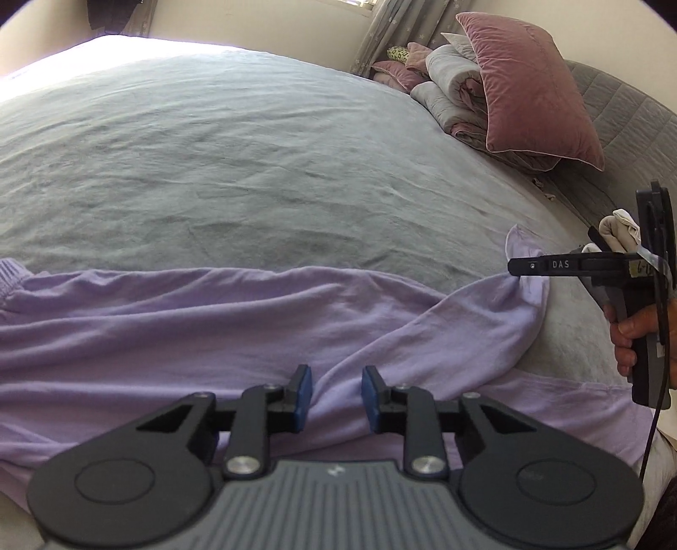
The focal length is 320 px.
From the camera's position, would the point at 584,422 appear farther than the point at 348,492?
Yes

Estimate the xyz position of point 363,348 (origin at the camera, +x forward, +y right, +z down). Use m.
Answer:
(0.187, 0.016, 0.030)

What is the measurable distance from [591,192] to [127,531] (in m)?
1.296

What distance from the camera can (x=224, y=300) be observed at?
6.92 inches

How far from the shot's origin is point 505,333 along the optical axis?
9.62 inches

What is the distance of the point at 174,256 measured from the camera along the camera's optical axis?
7.59 inches

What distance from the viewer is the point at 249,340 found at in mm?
169

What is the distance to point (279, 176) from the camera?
1.016ft

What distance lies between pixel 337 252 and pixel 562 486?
23.1 cm

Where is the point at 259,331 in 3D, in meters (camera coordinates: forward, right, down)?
(0.175, -0.043, 0.019)

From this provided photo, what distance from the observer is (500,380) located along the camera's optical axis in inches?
8.45

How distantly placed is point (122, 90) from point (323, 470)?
2.101ft

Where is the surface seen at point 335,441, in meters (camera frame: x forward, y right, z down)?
(0.145, 0.000, 0.070)

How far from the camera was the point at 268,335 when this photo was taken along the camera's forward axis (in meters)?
0.175

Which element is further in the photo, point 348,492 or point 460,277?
point 460,277

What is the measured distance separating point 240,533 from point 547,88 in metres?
1.099

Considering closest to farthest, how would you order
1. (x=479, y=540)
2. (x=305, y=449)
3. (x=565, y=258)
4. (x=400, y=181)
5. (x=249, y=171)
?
(x=479, y=540) < (x=305, y=449) < (x=565, y=258) < (x=249, y=171) < (x=400, y=181)

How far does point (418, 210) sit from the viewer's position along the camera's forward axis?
0.371 meters

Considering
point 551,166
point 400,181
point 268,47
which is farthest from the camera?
point 268,47

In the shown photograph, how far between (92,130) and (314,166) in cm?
29.5

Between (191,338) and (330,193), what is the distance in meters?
0.222

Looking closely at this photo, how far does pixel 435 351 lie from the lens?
0.202m
